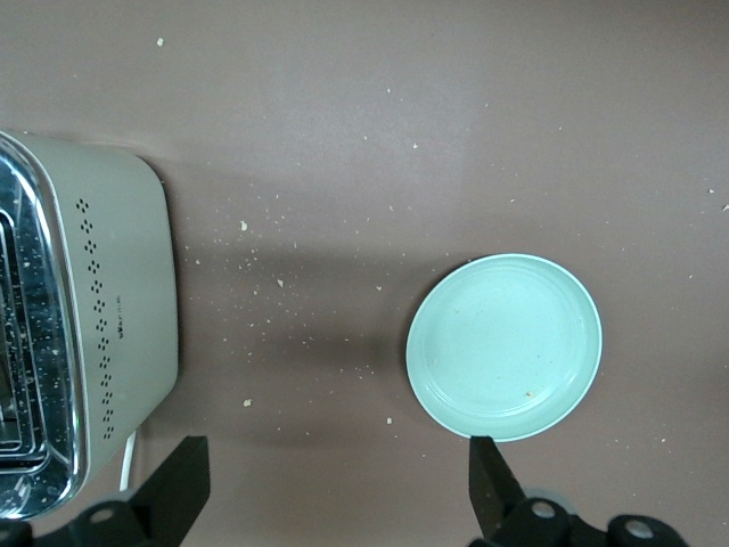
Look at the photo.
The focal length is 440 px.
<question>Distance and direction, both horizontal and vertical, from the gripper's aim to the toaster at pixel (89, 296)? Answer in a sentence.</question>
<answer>Aiming the tool tip at the toaster at pixel (89, 296) without moving forward requires 16.8 centimetres left and 4.0 centimetres up.</answer>
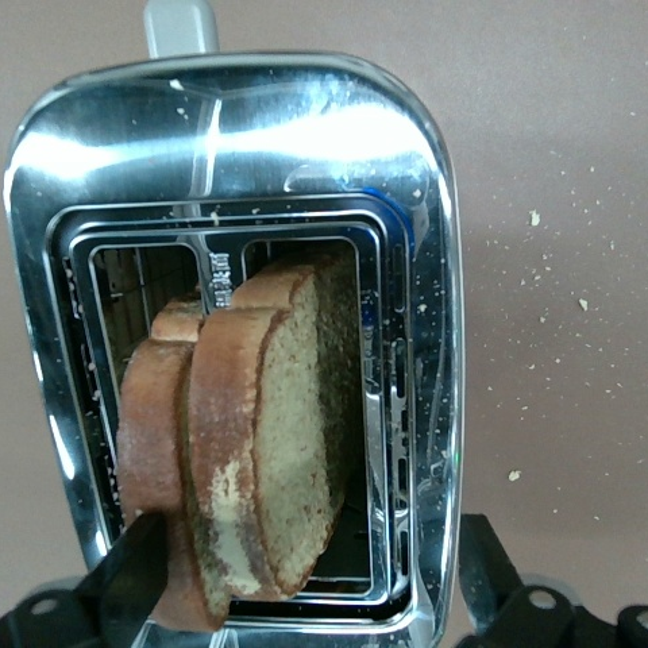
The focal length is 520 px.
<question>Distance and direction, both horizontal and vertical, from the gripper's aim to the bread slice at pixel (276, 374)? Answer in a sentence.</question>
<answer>Aiming the tool tip at the bread slice at pixel (276, 374) without moving forward requires 1.0 centimetres left and 5.1 centimetres up.</answer>
